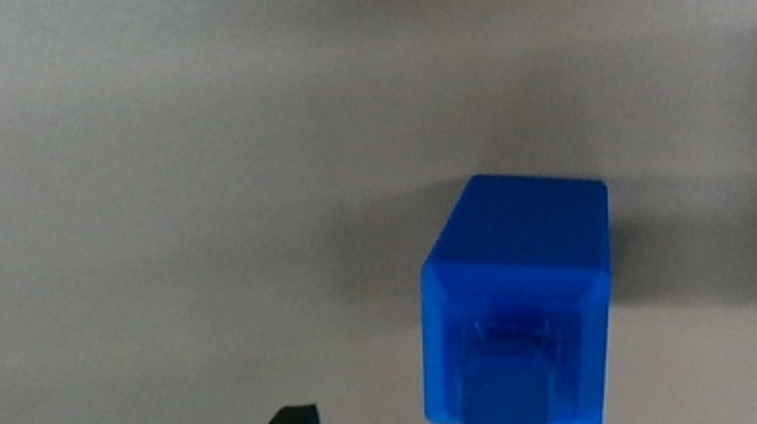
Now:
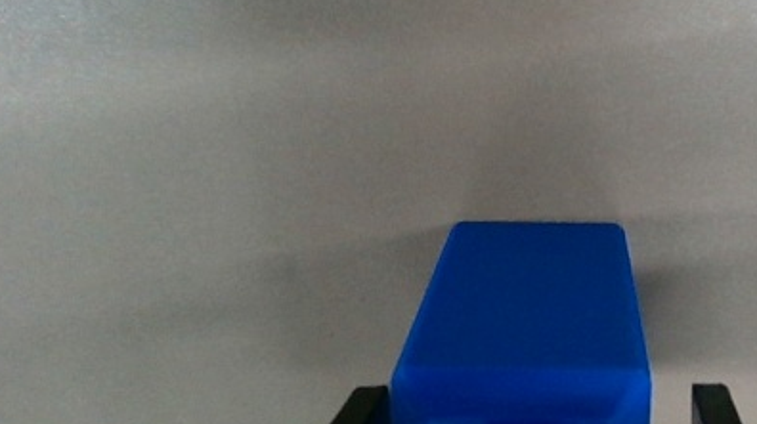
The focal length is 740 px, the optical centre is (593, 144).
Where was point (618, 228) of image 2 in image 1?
[602, 184]
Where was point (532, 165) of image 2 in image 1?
[535, 131]
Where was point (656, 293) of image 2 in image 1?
[631, 239]
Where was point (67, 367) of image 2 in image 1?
[162, 281]
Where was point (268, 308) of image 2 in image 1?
[322, 239]
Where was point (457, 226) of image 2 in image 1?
[474, 177]
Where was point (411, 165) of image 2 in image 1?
[440, 127]
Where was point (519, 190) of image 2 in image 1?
[523, 150]
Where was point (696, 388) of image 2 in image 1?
on the gripper
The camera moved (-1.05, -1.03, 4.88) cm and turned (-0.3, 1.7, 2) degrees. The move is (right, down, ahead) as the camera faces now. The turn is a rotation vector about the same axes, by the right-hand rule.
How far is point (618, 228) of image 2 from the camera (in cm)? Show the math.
Same point in image 1: (602, 184)
Lens distortion: small
Corrected for the turn = (602, 184) rotated by (0.3, -1.7, -2) degrees = (581, 180)
Parallax in y = 180 - 228 = -48 px
Pixels from centre = 180 - 144 = 36 px
Depth = (focal length * move down - pixels from centre * move ahead) / parallax = (740 * (-1.03) - 36 * 4.88) / (-48) = (-762.2 - 175.68) / (-48) = -937.88 / (-48) = 19.5 cm
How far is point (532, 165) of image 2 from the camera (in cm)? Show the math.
Same point in image 1: (535, 131)
Lens distortion: small
Corrected for the turn = (535, 131) rotated by (0.3, -1.7, -2) degrees = (512, 130)
Parallax in y = 130 - 165 = -35 px
Pixels from centre = 130 - 144 = -14 px
Depth = (focal length * move down - pixels from centre * move ahead) / parallax = (740 * (-1.03) - (-14) * 4.88) / (-35) = (-762.2 - (-68.32)) / (-35) = -693.88 / (-35) = 19.8 cm
